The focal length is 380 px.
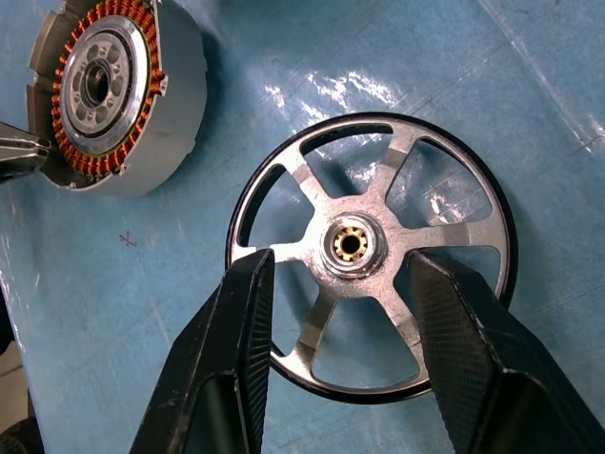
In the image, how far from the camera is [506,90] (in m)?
0.11

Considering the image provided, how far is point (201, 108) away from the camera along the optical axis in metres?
0.15

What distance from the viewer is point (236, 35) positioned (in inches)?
6.05

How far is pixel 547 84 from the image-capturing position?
0.10 metres

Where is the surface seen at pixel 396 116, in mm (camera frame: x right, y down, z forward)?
(28, -32, 111)

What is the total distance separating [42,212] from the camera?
21.2cm

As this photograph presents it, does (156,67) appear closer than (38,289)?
Yes

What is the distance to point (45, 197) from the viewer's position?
211mm

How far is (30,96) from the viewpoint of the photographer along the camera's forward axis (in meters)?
0.17

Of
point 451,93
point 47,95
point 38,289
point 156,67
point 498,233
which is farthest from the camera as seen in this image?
point 38,289

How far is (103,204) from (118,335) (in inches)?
2.56

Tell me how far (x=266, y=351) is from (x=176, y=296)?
3.69 inches

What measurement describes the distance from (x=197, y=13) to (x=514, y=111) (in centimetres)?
13.5

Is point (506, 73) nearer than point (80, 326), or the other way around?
point (506, 73)

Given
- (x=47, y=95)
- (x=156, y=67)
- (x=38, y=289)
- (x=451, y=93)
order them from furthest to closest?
1. (x=38, y=289)
2. (x=47, y=95)
3. (x=156, y=67)
4. (x=451, y=93)

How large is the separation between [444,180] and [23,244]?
0.23m

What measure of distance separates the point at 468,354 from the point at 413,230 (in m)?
0.04

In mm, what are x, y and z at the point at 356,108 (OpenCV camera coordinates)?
(19, -41, 130)

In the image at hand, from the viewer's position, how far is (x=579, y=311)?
0.10m

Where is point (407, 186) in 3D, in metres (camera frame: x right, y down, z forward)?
(0.033, -0.013, 0.118)

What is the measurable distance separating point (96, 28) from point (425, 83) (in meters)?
0.14

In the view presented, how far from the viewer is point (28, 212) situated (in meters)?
0.22

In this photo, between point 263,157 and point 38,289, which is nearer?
point 263,157
